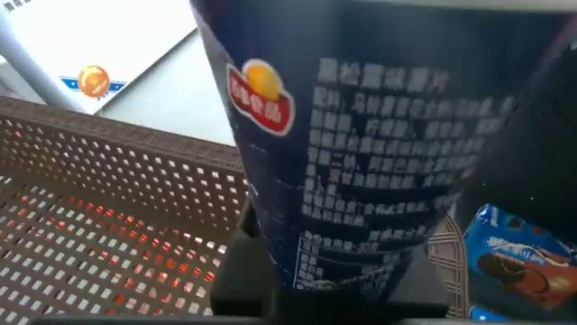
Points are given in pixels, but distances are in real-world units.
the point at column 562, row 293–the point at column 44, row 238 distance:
59.3 centimetres
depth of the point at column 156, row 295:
21.4 centimetres
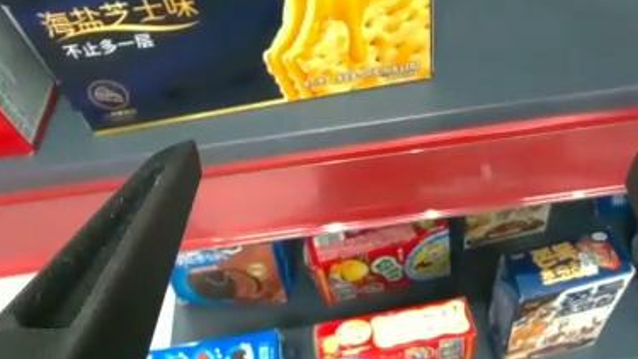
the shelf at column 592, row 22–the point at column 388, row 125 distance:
11.9 centimetres
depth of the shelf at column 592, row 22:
26.4 centimetres
